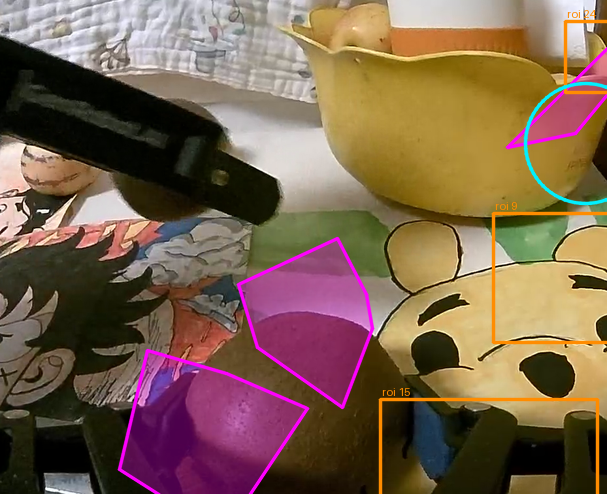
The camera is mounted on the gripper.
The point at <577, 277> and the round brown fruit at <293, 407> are 17.5 cm apart.
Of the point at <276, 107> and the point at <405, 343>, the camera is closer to the point at <405, 343>.
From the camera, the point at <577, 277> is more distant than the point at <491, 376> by 4.1 cm.
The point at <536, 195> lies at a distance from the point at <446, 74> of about 8.9 cm.
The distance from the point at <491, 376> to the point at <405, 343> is 3.8 cm.
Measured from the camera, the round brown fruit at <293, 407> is 10.7 cm away.
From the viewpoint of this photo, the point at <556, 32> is 25.0 cm away.
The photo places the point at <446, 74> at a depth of 19.1 cm.
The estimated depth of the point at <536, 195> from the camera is 23.6 cm.
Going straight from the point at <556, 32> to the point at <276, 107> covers 22.9 cm.
